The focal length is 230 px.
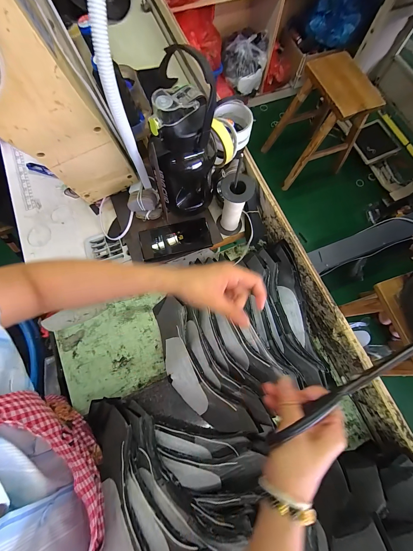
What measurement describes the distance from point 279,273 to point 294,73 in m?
1.853

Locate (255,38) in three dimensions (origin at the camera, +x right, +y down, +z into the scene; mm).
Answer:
(289, -1410, 1368)

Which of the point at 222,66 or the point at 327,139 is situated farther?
the point at 327,139

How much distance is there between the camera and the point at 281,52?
5.326ft

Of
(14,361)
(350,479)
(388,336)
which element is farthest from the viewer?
(388,336)

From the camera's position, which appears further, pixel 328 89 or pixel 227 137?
pixel 328 89

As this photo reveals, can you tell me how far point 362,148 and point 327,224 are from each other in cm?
53.1

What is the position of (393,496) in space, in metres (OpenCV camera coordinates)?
(0.274, 0.324, 0.336)

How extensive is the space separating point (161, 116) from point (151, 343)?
40.9cm

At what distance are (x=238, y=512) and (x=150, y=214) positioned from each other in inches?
21.80

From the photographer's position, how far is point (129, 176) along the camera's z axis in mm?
509

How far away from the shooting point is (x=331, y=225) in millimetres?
1543

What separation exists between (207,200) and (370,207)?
1440mm

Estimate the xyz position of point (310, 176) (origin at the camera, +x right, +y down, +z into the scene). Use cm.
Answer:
(69.9, -66.8, 154.5)

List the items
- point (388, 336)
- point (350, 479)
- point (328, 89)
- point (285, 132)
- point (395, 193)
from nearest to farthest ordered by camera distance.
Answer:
point (350, 479) < point (328, 89) < point (388, 336) < point (395, 193) < point (285, 132)

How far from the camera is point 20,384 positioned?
0.828 feet

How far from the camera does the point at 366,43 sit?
1345 mm

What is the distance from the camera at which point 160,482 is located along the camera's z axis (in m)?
0.319

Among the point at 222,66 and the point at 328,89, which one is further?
the point at 222,66

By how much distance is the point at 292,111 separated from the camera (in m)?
1.314

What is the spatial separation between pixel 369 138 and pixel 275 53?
830 mm

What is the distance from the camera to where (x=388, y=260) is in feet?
4.876

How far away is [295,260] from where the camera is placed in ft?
1.558
